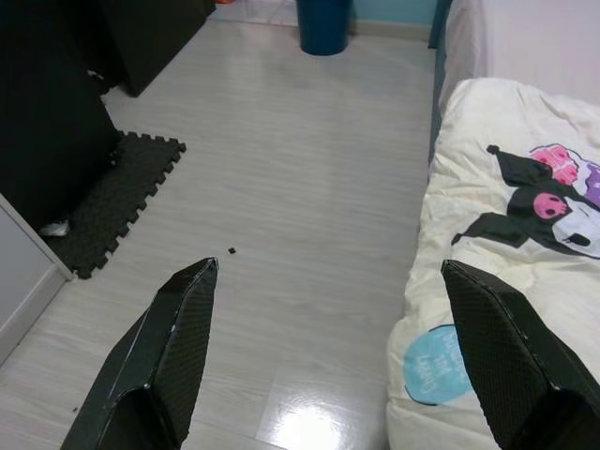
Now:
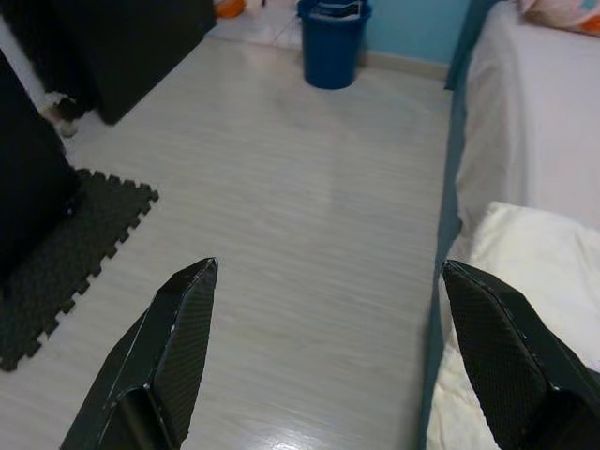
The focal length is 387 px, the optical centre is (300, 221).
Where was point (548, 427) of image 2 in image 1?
on the gripper
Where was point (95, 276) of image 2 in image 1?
[142, 209]
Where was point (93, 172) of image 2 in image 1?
[126, 133]
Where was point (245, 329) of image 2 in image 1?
[270, 234]
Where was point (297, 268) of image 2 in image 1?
[308, 190]
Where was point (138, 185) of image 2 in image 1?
[167, 140]
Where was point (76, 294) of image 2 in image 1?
[129, 223]
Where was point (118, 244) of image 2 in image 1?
[158, 185]
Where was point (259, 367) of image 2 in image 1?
[285, 259]
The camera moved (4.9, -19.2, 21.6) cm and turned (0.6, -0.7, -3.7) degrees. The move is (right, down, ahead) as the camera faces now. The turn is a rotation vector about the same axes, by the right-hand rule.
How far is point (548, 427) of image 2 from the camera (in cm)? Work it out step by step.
In image 1: it moves with the camera, so can't triangulate
Depth by eye ≈ 6.8 cm
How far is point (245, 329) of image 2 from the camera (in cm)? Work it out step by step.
In image 1: (270, 234)
Lens distortion: small
Without the rotation = (270, 234) rotated by (-0.6, 0.7, 3.7) degrees = (274, 236)
Disparity in y = 236 − 329 = -93 px
Pixels from centre = 236 − 221 = 15 px
Depth = (focal length × move down − pixels from centre × move ahead) ÷ disparity = (387 × (-19.2) − 15 × 21.6) ÷ (-93) = (-7430.4 − 324) ÷ (-93) = -7754.4 ÷ (-93) = 83.4 cm
